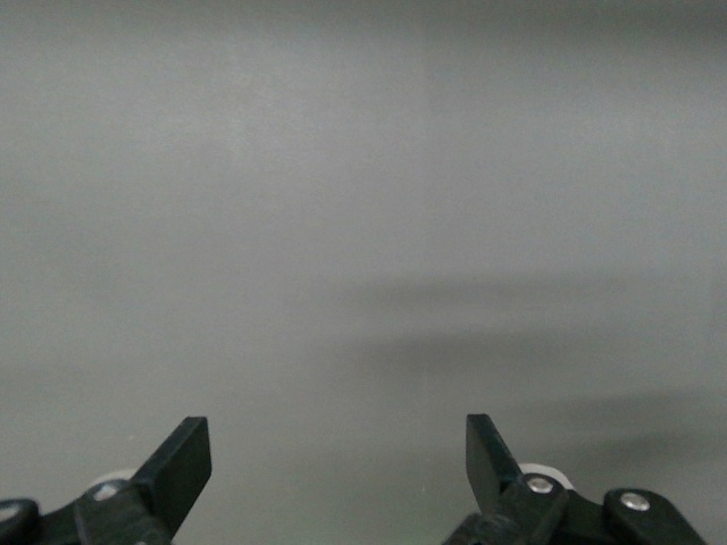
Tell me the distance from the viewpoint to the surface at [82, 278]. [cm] The camera is 51.9 centimeters from the surface at [82, 278].
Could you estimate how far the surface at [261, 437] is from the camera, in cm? Estimated at 56.8 centimeters.
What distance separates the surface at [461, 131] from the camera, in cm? It's roughly 50.3 centimeters from the lens.
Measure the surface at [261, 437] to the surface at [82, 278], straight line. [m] It comes to 0.293 meters.
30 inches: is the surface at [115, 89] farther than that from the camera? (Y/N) N
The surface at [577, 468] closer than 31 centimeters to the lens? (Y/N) N
